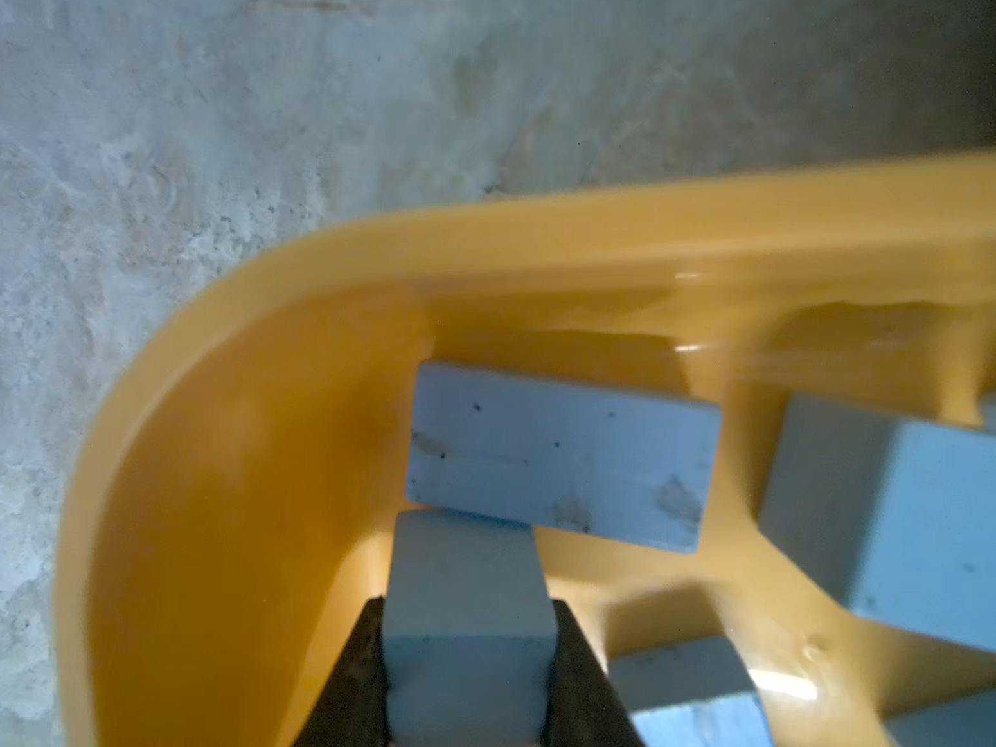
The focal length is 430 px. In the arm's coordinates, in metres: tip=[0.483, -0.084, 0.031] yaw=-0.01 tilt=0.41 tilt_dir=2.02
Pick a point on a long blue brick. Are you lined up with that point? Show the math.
Long blue brick: at (560, 458)
Where the gripper would land: (461, 613)
Offset right in the picture ≈ 0.021 m
Offset up in the picture ≈ 0.033 m
Picture right, in the arm's axes = (cos(yaw), sin(yaw)) = (cos(-0.01), sin(-0.01)) = (1.000, -0.010)
Picture up, in the arm's axes = (-sin(yaw), cos(yaw)) = (0.010, 1.000)
Move = offset right · picture right + offset up · picture up = 0.021 · (1.000, -0.010) + 0.033 · (0.010, 1.000) = (0.021, 0.033) m
New position = tip + move = (0.483, -0.084) + (0.021, 0.033) = (0.504, -0.051) m
Length of the move = √(0.021² + 0.033²) = 0.039 m
Lined up (within 0.02 m)? 0.039 ≥ 0.02, so no
